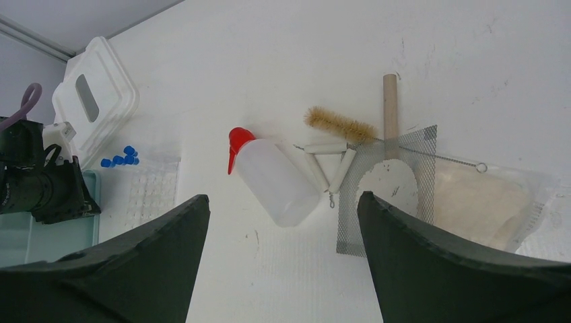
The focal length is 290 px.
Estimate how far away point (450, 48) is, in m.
0.323
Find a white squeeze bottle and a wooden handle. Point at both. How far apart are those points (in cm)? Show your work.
White squeeze bottle: at (286, 194), depth: about 31.6 cm
Wooden handle: at (389, 79), depth: about 31.2 cm
Offset across the image: about 16.7 cm
Depth offset = 31.6 - 31.2 = 0.4 cm
Straight-line distance = sqrt(offset across the image^2 + depth offset^2) = sqrt(16.7^2 + 0.4^2) = 16.7 cm
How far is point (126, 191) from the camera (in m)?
0.524
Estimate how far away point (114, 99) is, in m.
0.587
